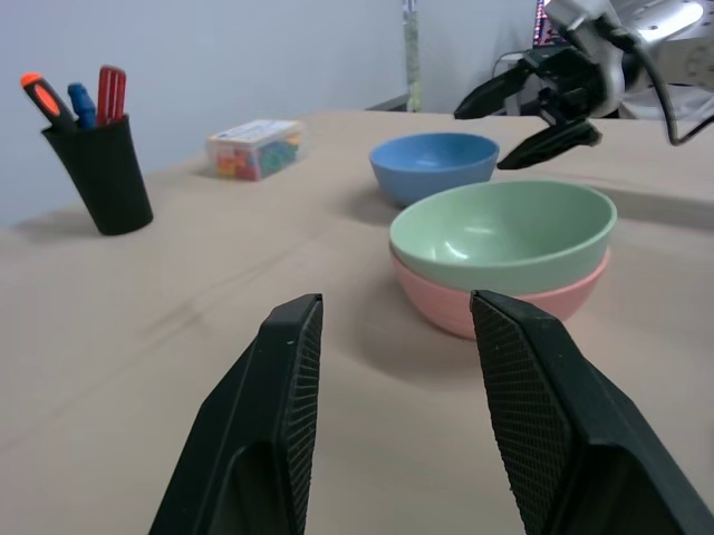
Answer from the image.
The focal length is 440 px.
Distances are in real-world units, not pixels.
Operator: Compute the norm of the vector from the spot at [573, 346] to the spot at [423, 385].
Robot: 19.0 centimeters
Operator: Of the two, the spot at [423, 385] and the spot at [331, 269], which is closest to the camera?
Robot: the spot at [423, 385]
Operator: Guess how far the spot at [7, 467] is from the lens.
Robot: 24.0 centimeters
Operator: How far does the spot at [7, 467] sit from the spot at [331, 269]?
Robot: 24.7 centimeters
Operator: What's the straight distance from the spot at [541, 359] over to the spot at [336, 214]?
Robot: 41.5 centimeters
